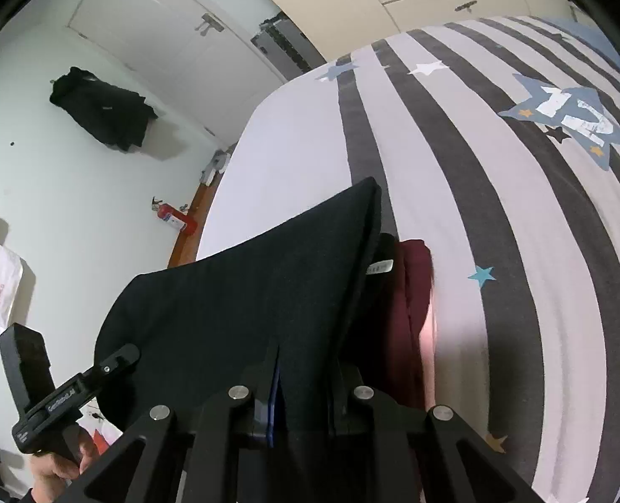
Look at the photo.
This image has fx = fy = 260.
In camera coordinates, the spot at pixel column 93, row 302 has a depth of 109.0 centimeters.
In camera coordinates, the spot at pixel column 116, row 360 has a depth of 17.7 centimeters.
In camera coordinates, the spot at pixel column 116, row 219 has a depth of 132.6 centimeters.
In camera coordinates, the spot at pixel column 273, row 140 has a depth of 48.2 centimeters.
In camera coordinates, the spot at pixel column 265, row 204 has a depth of 37.6 centimeters.
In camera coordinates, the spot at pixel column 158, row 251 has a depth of 156.3 centimeters.
